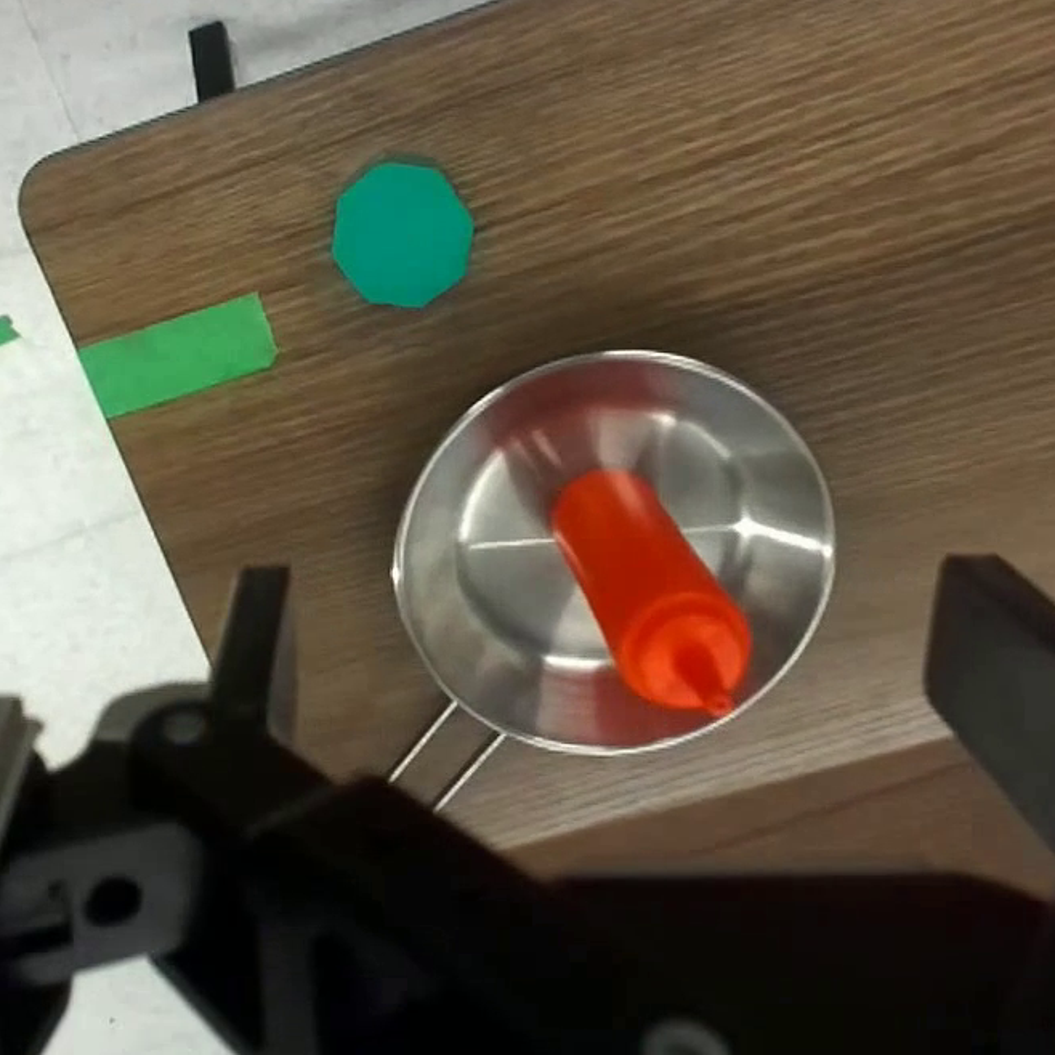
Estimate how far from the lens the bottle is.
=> 12.5 inches.
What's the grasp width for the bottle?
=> 1.3 inches.
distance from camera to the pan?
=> 15.4 inches.
